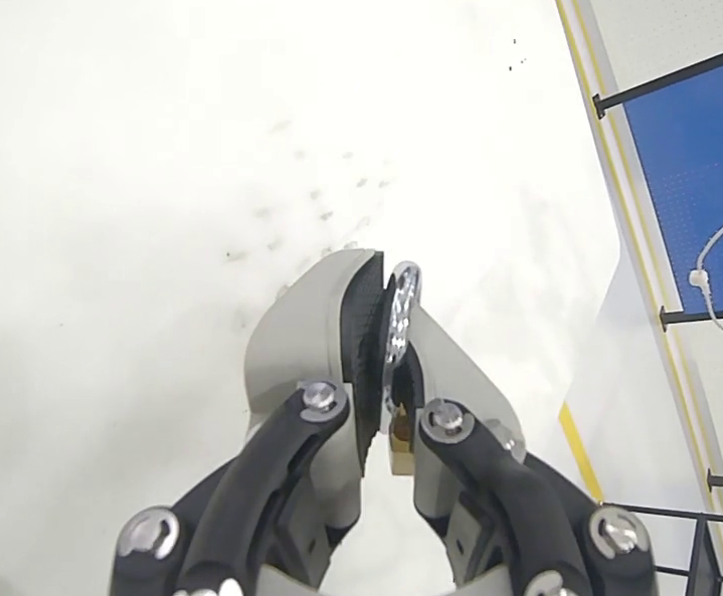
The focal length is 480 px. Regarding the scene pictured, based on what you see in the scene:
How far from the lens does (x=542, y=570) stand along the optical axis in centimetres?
6.3

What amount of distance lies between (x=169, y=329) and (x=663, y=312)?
11.676ft

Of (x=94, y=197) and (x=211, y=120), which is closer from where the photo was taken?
(x=94, y=197)

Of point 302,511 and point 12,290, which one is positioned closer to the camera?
point 302,511

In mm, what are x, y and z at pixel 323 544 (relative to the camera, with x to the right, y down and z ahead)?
(-8, 50, 97)

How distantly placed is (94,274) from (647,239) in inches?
130.93

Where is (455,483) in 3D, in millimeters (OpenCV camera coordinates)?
(17, 33, 84)

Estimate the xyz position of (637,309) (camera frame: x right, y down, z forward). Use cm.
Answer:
(162.9, 6.6, 271.8)

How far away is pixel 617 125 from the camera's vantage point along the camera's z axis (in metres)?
2.65

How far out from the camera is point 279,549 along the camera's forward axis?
0.253 ft

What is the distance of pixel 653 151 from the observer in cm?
259.4

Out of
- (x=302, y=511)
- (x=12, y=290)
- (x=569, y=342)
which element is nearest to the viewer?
(x=302, y=511)

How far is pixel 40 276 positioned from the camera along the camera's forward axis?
13.1 cm

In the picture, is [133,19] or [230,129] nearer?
[133,19]

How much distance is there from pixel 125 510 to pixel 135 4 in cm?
15.7

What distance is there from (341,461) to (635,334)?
3.00m

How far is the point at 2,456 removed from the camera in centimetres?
12.1

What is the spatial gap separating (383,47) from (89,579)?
0.25 meters

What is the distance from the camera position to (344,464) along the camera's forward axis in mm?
95

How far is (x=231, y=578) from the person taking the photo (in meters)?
0.06

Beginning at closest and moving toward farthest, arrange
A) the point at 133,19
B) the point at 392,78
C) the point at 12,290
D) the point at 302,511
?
the point at 302,511, the point at 12,290, the point at 133,19, the point at 392,78

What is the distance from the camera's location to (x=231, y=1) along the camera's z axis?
18.3 cm

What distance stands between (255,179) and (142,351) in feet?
0.25
